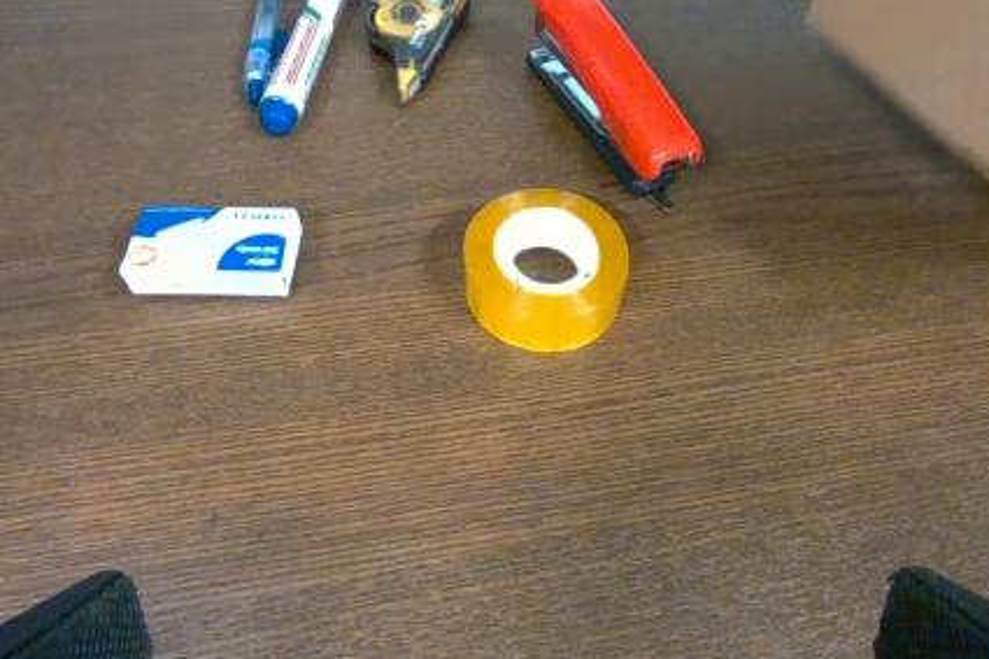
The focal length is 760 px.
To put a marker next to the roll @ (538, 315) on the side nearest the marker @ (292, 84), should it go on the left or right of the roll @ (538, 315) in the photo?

left

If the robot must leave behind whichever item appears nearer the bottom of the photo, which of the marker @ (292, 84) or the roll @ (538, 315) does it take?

the marker

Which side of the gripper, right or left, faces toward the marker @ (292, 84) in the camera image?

left

